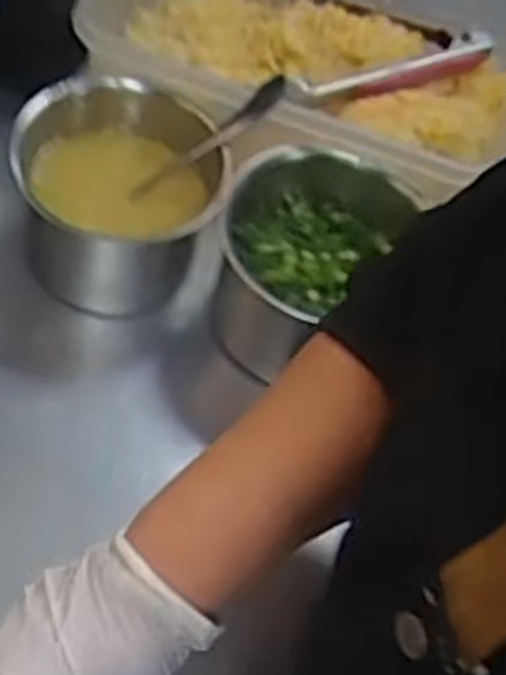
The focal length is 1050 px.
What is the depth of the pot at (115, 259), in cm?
70.5
